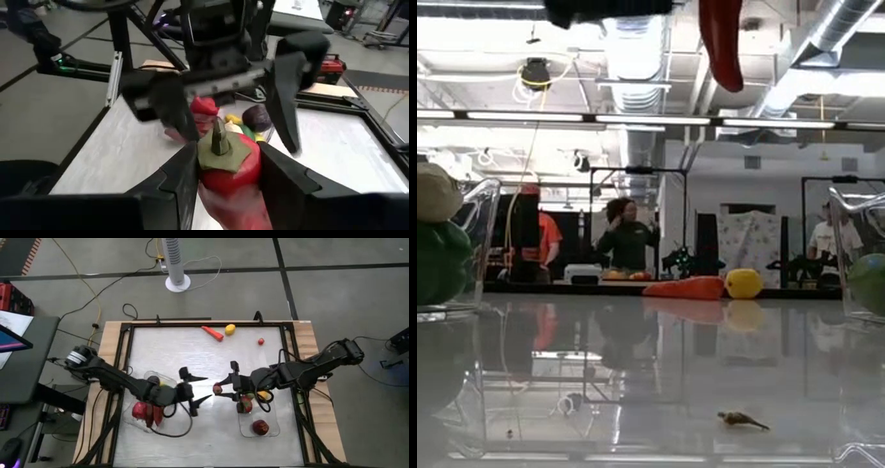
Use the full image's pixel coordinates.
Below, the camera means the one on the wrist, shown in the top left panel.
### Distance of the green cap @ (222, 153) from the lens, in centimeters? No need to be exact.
The camera is 9 cm from the green cap @ (222, 153).

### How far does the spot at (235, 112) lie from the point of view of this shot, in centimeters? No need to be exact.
That's 58 cm.

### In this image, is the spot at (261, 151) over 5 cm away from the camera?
yes

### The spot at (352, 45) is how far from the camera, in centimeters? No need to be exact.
Approximately 416 cm.

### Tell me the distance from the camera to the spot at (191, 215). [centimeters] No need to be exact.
8 cm.

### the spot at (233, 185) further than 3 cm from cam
yes

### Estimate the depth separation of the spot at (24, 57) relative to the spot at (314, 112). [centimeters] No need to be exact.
Roughly 191 cm.

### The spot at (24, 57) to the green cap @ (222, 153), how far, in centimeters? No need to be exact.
My estimate is 342 cm.

